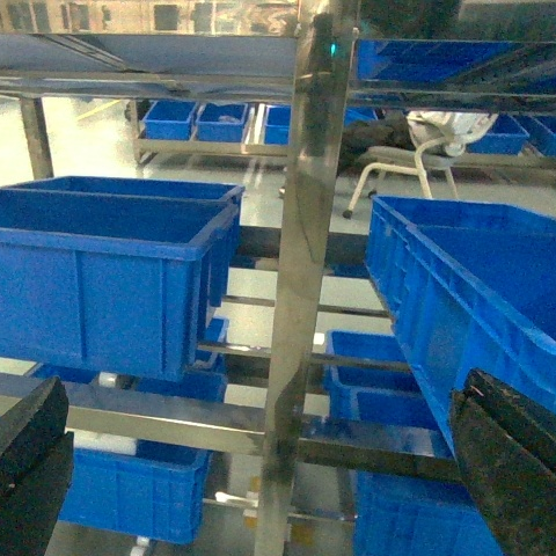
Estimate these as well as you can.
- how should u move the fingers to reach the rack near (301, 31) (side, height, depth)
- 1.8 inches to the right, then 2.4 inches up, then 11.1 inches forward
